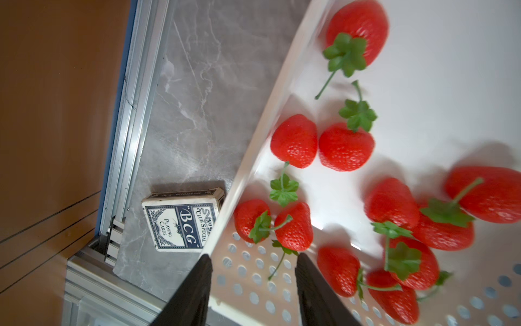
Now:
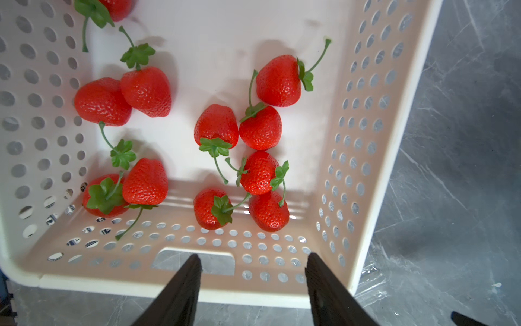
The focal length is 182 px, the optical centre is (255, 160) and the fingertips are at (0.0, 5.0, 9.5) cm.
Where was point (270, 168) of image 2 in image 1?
[435, 271]
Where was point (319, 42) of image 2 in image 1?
out of view
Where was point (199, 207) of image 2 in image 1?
[334, 266]
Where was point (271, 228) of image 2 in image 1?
[401, 319]
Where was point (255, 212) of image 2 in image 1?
[391, 299]
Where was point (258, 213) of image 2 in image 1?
[395, 301]
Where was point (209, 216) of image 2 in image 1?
[344, 283]
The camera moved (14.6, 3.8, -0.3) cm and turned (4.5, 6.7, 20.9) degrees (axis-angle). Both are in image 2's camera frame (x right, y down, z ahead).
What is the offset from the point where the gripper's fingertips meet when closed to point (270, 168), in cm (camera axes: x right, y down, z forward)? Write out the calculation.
Same point in image 1: (435, 271)
Lens distortion: small
Corrected for the turn = (435, 271) rotated by (-4.5, -6.7, -20.9) degrees = (429, 214)
Disparity in x = 429 − 270 = 159 px
Pixels from centre = 429 − 255 = 174 px
Depth = (focal length × move right − pixels from centre × move ahead) / disparity = (182 × 14.6 − 174 × (-0.3)) / 159 = (2657.2 − (-52.2)) / 159 = 2709.4 / 159 = 17.0 cm
Right of the camera = (x − centre x) × depth / focal length = (270 − 255) × 17.0 / 182 = 1.4 cm
Down from the camera = (y − centre y) × depth / focal length = (168 − 160) × 17.0 / 182 = 0.7 cm
Offset = (right, down, depth) − fingertips = (1.4, 0.7, 17.0) − (0.0, 5.0, 9.5) = (1.4, -4.3, 7.5) cm
Between the fingers? no
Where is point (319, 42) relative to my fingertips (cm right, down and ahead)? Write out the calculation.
Same point in image 1: out of view, so can't triangulate
Depth by eye ≈ 17.3 cm
Right of the camera ≈ 6.1 cm
Down from the camera ≈ -10.5 cm
Offset = (right, down, depth) − fingertips = (6.1, -10.5, 17.3) − (0.0, 5.0, 9.5) = (6.1, -15.5, 7.8) cm
Between the fingers? no
